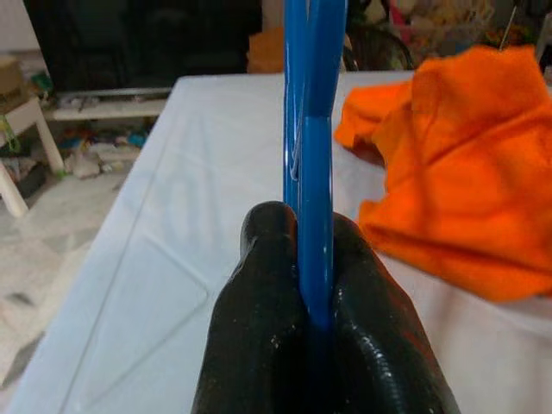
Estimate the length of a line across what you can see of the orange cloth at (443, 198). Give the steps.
Physical size ~ 14.9 cm
Edge pixels: (443, 59), (443, 279)
Size in pixels = 279 - 59 = 220 px
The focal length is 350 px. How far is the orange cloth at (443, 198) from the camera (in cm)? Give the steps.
Distance = focal length * physical size / size in pixels = 350 * 14.9 / 220 = 23.7 cm
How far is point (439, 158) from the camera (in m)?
0.251
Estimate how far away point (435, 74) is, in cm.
24.2
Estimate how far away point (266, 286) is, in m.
0.062
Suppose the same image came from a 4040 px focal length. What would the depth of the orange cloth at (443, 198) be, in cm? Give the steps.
Distance = focal length * physical size / size in pixels = 4040 * 14.9 / 220 = 273.6 cm
